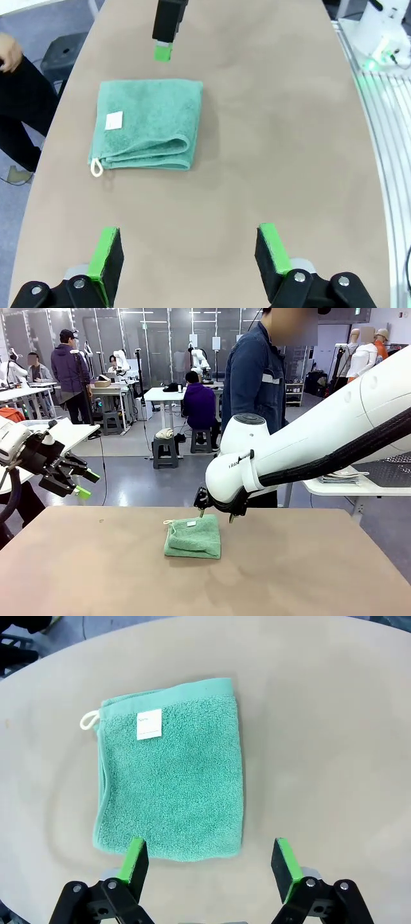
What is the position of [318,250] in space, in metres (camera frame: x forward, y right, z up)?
(0.381, 0.164, -0.138)

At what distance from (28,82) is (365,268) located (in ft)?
3.468

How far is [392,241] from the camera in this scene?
0.508 meters

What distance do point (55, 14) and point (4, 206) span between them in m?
1.803

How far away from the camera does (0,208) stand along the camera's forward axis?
53.00 inches

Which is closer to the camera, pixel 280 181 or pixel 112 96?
pixel 280 181

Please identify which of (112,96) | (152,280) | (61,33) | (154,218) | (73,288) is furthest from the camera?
(61,33)

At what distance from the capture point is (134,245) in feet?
1.290

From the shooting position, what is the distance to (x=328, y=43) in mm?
585

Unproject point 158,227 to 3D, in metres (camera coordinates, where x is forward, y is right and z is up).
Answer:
(0.405, -0.067, -0.107)

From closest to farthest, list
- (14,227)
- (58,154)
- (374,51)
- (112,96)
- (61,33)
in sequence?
1. (58,154)
2. (112,96)
3. (374,51)
4. (14,227)
5. (61,33)

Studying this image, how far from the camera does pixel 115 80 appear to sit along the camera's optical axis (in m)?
0.521

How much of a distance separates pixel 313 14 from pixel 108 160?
597 millimetres

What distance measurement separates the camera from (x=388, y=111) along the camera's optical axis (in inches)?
26.03

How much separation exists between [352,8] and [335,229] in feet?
7.195

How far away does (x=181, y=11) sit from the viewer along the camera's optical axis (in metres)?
0.330

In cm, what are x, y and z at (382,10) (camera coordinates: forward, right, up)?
(60.1, 47.8, 38.3)

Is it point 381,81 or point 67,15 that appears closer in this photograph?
point 381,81

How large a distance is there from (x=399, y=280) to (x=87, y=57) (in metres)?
0.835

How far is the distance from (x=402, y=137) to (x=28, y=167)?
1.545m

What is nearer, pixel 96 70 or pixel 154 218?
pixel 154 218

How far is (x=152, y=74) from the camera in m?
0.548

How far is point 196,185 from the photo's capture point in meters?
0.435
